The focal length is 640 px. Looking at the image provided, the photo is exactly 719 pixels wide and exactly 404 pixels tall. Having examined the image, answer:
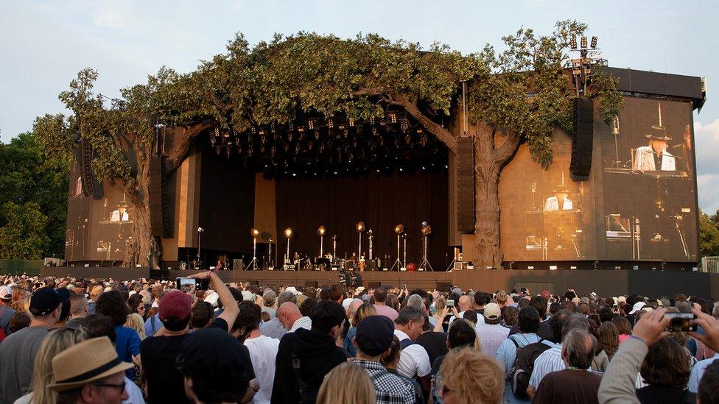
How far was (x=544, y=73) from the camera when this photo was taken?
22.5m

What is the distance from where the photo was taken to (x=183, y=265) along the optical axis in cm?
2792

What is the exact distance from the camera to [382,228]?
113 feet

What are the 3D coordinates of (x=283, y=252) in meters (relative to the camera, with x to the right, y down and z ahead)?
(-4.27, 2.80, 36.06)

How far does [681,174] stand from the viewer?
2298 cm

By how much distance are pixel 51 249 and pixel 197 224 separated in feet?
86.4

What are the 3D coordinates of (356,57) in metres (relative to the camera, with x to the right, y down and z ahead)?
(-0.10, -5.37, 23.97)

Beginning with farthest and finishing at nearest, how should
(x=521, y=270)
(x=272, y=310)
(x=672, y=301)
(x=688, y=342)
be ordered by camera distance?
1. (x=521, y=270)
2. (x=672, y=301)
3. (x=272, y=310)
4. (x=688, y=342)

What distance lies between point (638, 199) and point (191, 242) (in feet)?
59.8

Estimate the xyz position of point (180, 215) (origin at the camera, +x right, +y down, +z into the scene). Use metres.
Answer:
(-7.94, 0.59, 28.52)

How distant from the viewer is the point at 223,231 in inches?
1232

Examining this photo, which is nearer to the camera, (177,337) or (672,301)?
(177,337)

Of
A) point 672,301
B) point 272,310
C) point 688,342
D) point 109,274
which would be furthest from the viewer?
point 109,274

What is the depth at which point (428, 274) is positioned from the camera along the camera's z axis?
23703 mm

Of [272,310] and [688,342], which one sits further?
[272,310]

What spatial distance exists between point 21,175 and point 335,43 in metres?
31.0

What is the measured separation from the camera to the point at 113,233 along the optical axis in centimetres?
2897

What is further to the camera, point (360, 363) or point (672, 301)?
point (672, 301)

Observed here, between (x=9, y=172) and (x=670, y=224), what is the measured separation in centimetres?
4163

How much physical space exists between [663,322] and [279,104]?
898 inches

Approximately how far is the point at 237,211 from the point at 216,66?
910cm

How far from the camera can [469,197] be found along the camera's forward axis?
23.5m

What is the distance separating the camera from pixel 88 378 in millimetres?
2451
